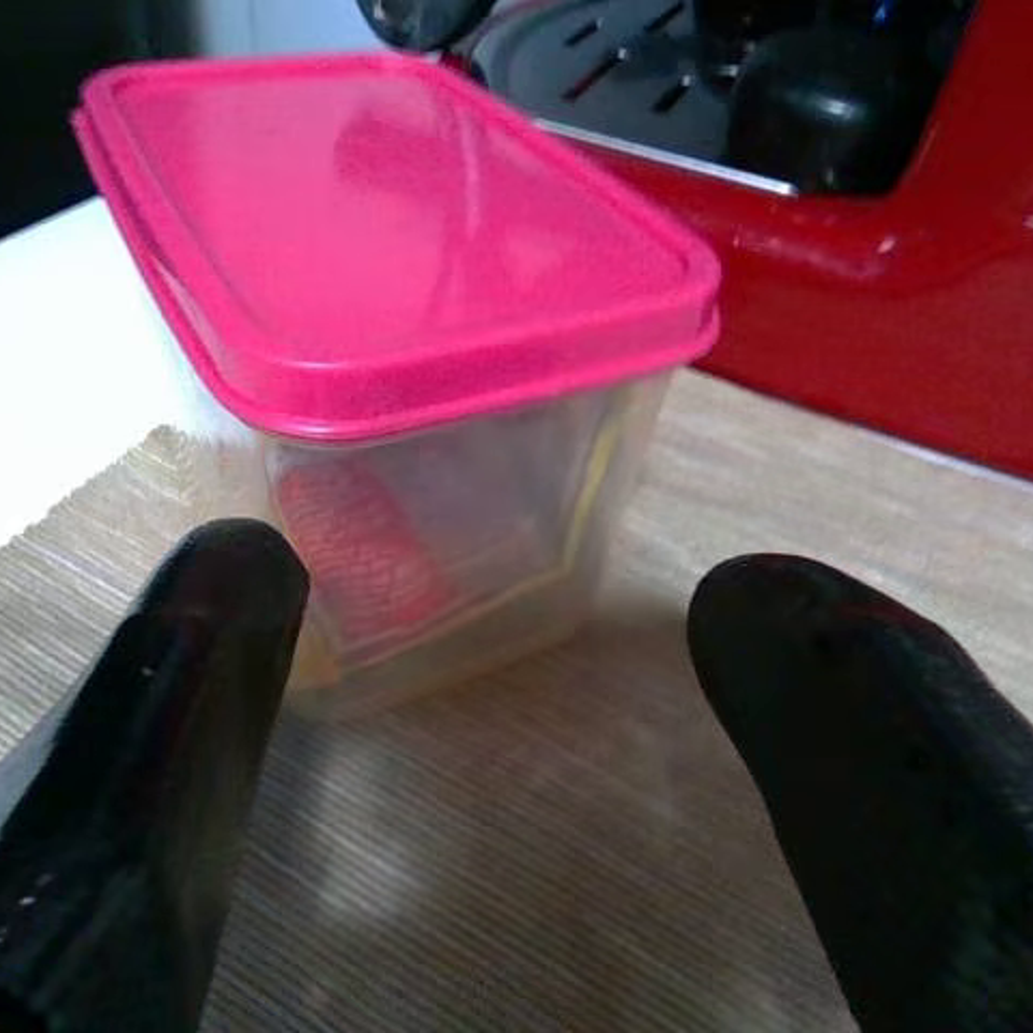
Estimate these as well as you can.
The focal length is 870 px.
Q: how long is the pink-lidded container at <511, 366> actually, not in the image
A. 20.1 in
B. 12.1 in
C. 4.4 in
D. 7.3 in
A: C.
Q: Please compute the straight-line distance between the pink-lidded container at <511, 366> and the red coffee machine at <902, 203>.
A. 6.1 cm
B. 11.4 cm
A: B.
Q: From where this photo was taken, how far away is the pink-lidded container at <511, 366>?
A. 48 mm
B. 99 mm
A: B.
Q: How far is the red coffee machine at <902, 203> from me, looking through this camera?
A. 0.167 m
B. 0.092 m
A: A.
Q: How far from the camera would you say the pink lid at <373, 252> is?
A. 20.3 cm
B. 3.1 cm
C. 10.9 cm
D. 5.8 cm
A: C.
